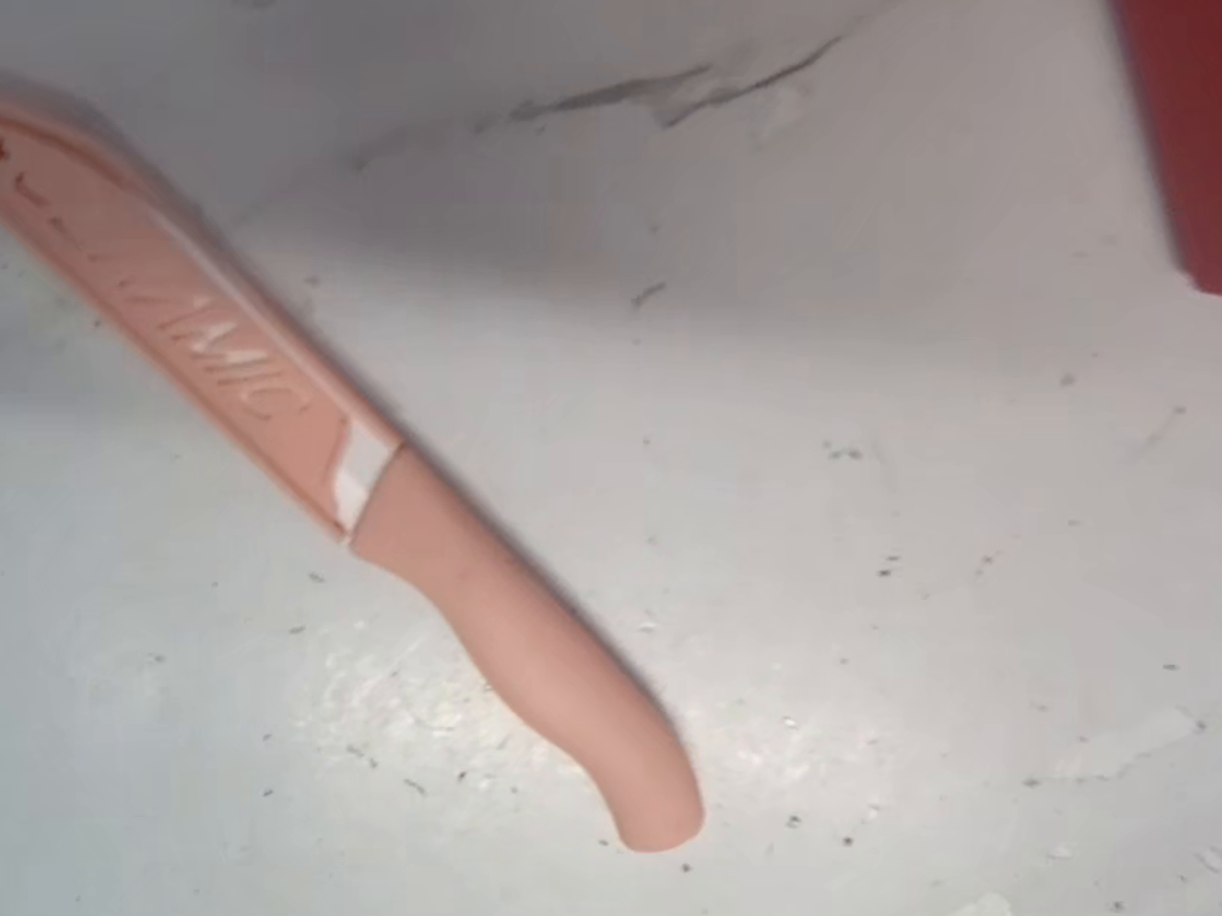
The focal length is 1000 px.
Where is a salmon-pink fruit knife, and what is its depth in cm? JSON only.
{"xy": [96, 216], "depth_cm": 15.1}
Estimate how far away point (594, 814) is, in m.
0.198
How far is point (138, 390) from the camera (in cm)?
16.0
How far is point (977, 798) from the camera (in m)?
0.212
